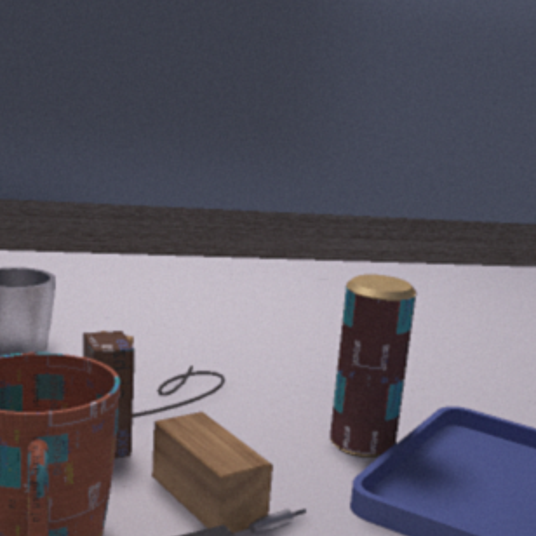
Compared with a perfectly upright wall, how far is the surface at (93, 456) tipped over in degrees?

3

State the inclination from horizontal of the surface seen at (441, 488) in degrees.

0

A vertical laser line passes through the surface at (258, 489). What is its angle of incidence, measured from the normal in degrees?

90

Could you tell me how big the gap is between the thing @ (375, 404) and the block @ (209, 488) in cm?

10

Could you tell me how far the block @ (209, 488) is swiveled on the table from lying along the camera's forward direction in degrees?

35

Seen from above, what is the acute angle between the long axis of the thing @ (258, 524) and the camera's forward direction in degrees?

53

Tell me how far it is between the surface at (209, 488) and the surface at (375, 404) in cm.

16

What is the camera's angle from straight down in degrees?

75

